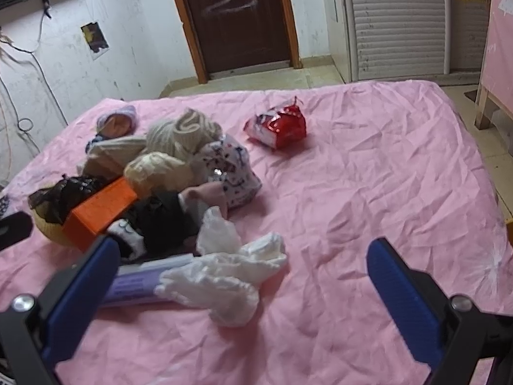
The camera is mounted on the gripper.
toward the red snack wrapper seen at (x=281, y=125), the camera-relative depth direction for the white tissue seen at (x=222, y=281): farther
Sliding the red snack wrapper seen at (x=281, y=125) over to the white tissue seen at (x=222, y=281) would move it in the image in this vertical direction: down.
